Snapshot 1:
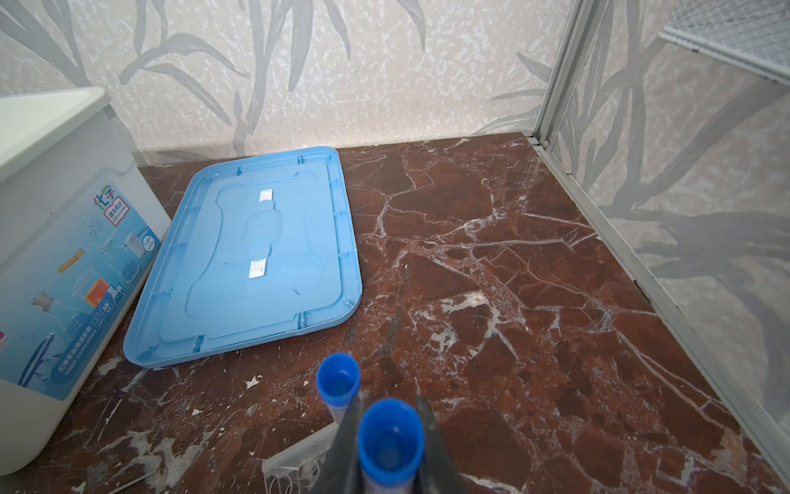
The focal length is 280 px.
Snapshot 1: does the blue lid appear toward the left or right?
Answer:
left
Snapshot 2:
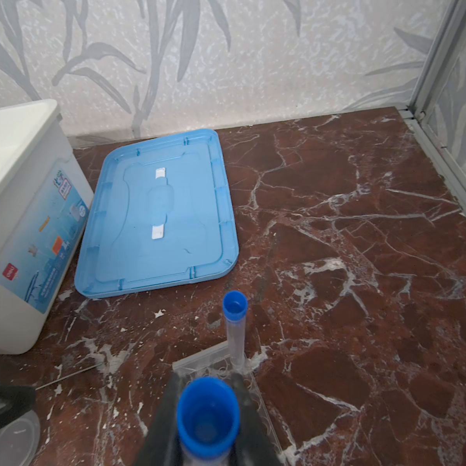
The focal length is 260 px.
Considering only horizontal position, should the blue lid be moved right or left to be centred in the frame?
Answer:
right
